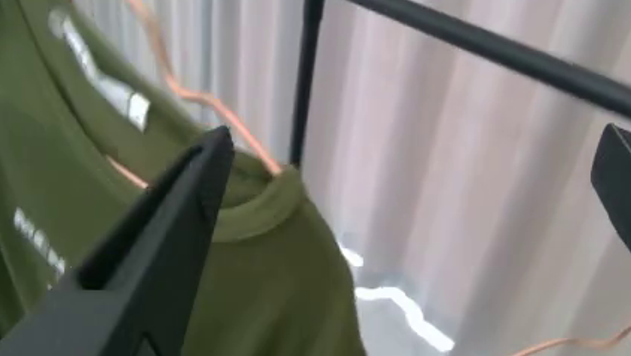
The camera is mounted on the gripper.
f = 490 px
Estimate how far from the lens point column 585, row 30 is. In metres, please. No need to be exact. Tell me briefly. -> In this image, the depth of point column 585, row 30 is roughly 0.90 metres.
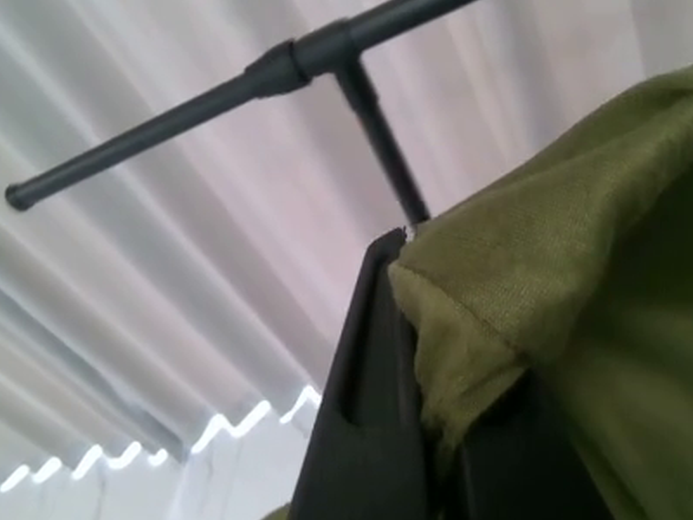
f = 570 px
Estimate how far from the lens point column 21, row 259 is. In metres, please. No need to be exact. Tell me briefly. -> In this image, the depth of point column 21, row 259 is roughly 1.42 metres.
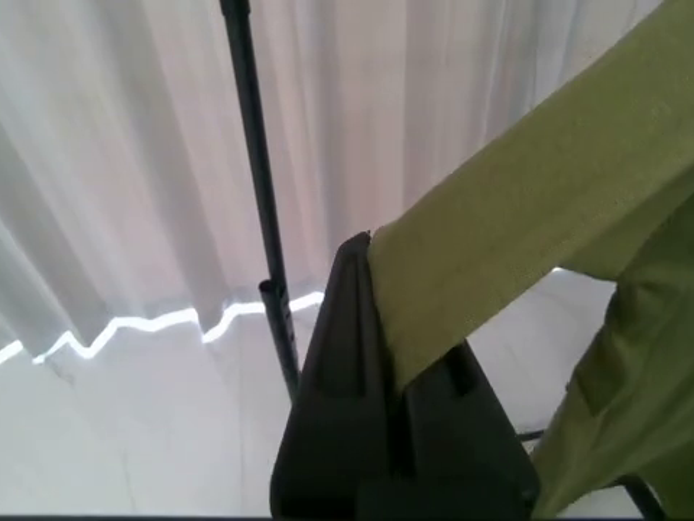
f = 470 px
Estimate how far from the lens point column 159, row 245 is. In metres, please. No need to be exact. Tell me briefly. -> In this image, the depth of point column 159, row 245 is roughly 1.28 metres.
